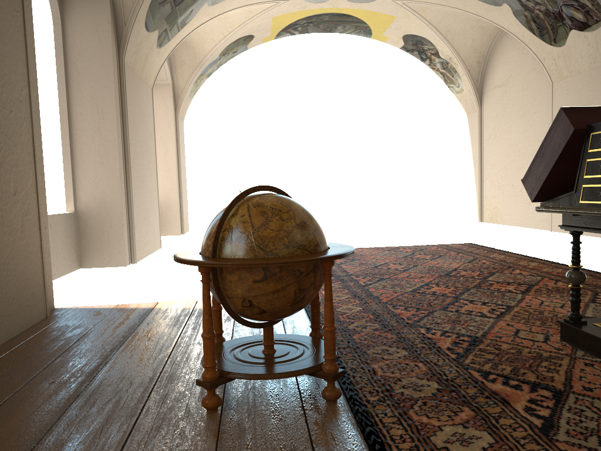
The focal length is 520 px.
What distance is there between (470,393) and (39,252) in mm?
5006

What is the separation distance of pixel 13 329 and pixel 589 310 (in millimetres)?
6025

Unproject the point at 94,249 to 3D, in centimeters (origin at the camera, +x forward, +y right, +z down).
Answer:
(1043, -412, 28)

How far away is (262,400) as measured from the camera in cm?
350

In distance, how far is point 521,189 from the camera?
16756 millimetres

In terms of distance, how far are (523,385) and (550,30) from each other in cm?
1296

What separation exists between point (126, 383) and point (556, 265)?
737 cm

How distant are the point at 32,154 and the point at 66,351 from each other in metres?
2.52

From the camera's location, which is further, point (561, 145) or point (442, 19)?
point (442, 19)

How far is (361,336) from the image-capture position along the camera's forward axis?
4842 mm

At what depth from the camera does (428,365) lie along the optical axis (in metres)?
3.99

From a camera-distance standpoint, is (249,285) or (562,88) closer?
(249,285)

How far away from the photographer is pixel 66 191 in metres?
10.2

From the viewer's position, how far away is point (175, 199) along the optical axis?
18208 millimetres

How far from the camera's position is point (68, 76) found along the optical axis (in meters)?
10.1

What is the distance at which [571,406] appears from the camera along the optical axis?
3174mm

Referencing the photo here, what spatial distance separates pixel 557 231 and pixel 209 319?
1385 centimetres

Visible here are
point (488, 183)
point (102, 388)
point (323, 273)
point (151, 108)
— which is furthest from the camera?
point (488, 183)

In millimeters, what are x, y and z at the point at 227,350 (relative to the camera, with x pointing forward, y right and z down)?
(3846, -540, 845)

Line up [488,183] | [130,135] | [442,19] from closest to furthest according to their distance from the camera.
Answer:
1. [130,135]
2. [442,19]
3. [488,183]

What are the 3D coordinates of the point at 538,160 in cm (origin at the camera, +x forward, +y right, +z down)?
(436, 200, -63)

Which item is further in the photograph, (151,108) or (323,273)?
(151,108)

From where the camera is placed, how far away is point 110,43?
10138 mm
